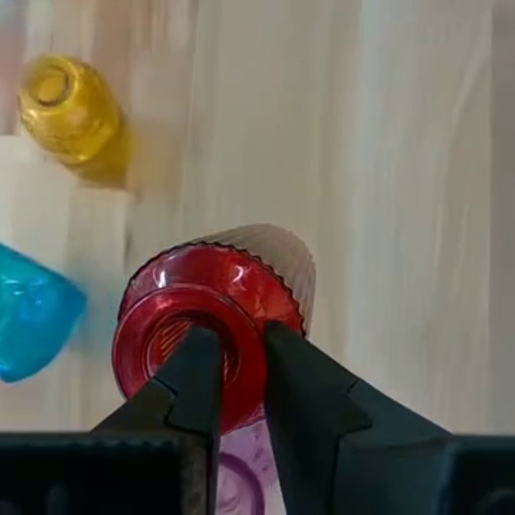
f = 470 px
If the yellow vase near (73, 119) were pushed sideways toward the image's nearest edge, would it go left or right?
Left
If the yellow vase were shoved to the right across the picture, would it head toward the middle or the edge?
The middle
